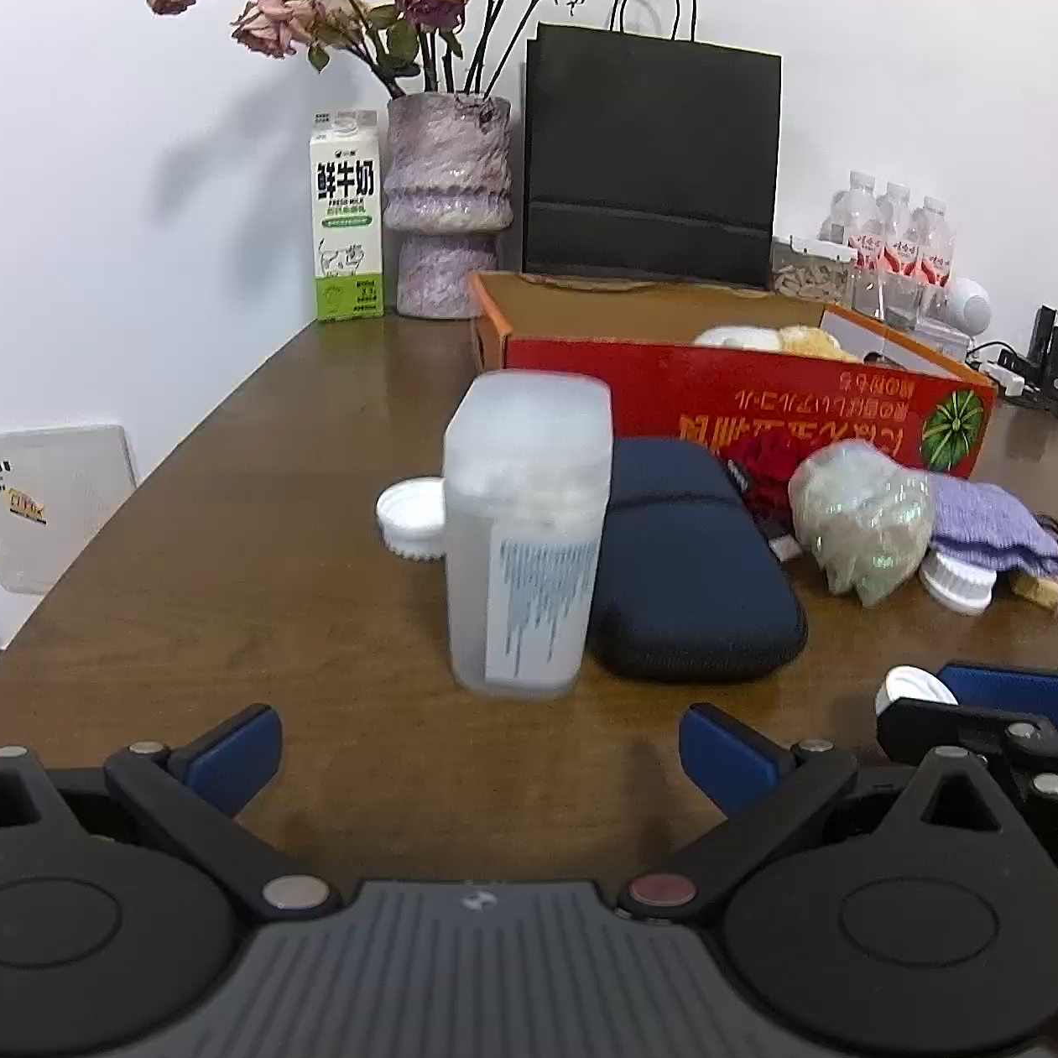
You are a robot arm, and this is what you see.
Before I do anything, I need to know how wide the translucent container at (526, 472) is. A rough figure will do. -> 40 millimeters
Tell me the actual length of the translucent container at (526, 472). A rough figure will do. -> 99 millimeters
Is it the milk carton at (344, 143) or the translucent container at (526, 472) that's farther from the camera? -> The milk carton
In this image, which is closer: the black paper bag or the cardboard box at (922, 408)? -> The cardboard box
